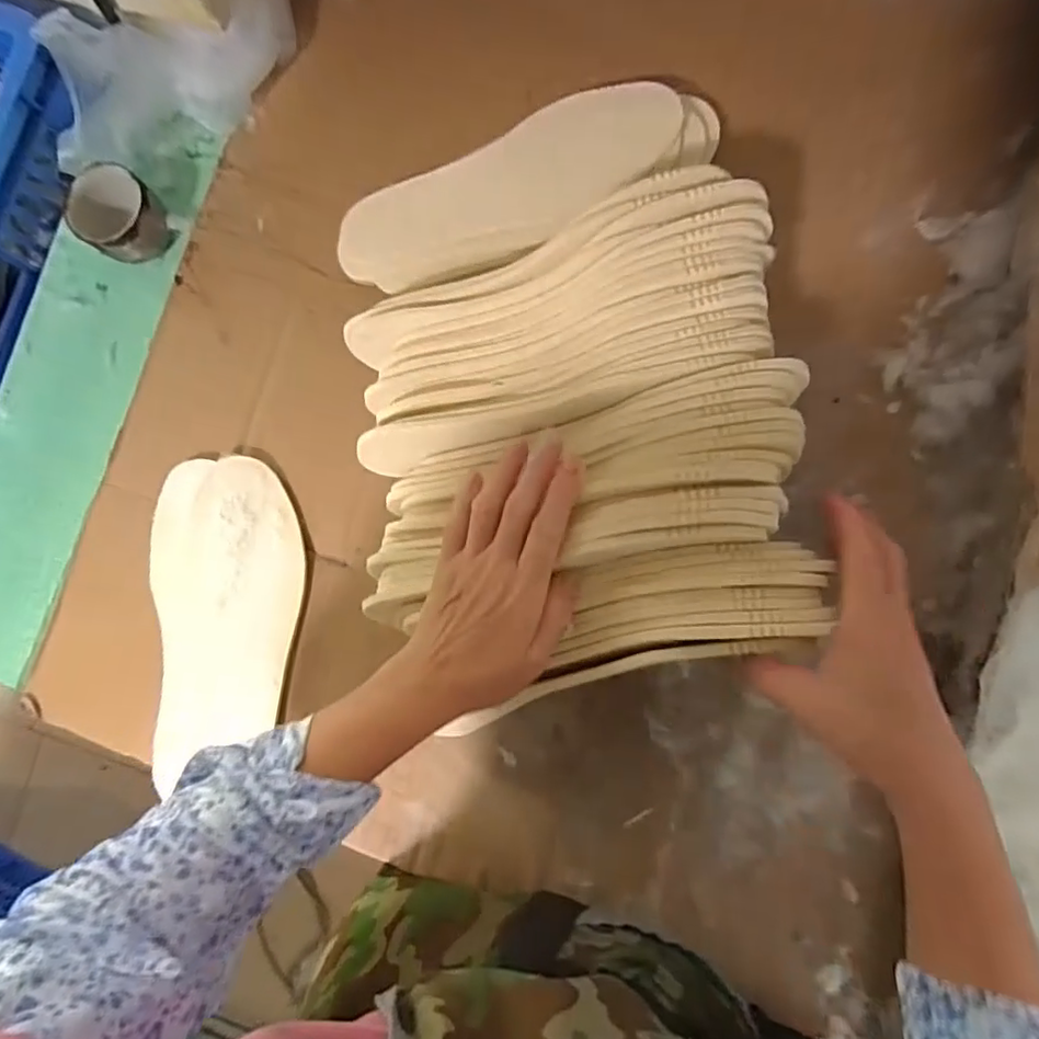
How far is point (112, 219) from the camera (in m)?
0.491
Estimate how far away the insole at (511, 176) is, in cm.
46.8
